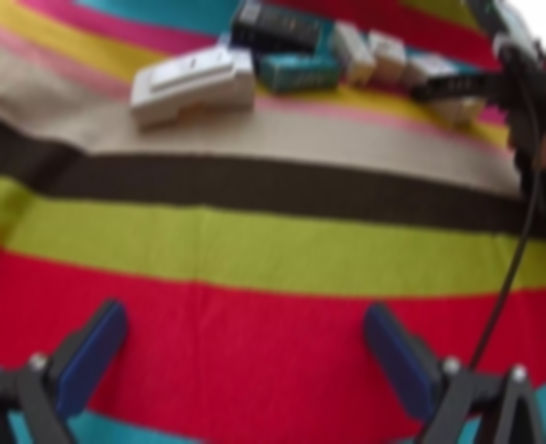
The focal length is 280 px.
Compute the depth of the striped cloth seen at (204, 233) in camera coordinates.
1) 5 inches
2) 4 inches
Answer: 1
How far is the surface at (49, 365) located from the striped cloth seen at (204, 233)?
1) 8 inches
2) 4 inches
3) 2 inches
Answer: 2
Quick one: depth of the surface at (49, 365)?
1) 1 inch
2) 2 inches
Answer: 2
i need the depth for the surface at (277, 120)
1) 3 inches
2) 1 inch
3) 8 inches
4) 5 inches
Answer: 3
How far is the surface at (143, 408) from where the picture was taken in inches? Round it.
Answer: 3 inches
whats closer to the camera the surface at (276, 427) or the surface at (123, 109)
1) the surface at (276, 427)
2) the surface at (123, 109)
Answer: 1
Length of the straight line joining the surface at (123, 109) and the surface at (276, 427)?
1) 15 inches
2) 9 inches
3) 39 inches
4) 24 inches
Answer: 2
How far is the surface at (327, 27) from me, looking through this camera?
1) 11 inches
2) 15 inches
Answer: 1
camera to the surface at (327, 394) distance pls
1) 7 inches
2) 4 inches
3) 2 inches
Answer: 2
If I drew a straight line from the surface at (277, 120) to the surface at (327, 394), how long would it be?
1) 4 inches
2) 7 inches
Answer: 2
